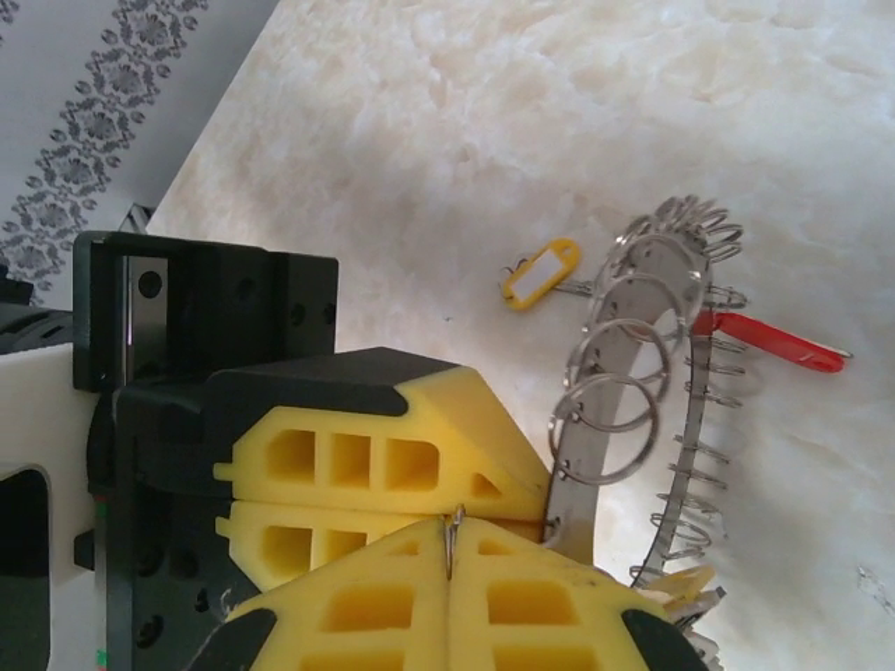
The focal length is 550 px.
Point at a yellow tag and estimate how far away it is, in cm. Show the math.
Location: (543, 273)
Edge pixels: (506, 301), (577, 243)
Span in pixels = √((577 − 506)² + (301 − 243)²) = 92 px
Real span ≈ 4.8 cm
Distance from the camera = focal length × real span / span in pixels = 550 × 4.8 / 92 = 28.7 cm
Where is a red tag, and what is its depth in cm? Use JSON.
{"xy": [769, 340], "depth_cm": 22.8}
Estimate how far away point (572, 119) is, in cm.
31.4
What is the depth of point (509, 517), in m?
0.103
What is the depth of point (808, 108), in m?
0.241
